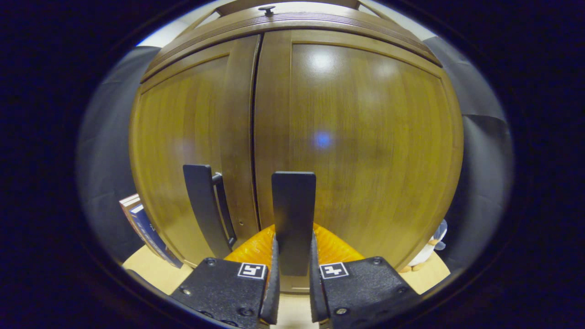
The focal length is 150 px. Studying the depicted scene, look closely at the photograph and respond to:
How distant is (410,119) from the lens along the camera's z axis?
10.6 cm

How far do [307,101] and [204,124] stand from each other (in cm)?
10.5

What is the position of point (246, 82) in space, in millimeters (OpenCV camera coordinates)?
(-44, -92, 111)

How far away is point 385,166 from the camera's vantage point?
0.401 ft

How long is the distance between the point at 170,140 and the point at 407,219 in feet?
1.061

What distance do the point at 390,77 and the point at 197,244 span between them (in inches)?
15.00

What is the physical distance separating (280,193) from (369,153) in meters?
0.089

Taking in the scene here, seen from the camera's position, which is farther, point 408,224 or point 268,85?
point 408,224

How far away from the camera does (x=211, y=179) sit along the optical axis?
0.105 m

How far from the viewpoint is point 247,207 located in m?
0.146

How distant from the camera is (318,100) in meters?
0.113

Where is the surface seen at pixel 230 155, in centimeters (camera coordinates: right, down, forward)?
(-6.1, -1.4, 13.2)

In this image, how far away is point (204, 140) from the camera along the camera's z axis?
129mm

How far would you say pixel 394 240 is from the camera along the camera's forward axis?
148mm

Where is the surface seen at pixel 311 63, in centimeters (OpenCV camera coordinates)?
(1.6, -11.0, 10.3)

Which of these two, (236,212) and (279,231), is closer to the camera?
(279,231)

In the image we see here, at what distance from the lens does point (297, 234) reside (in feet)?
0.345

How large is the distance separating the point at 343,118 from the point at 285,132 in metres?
0.053

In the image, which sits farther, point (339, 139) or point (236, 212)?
point (236, 212)

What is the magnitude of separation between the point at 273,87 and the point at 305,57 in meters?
0.049

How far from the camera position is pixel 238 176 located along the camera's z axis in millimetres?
137
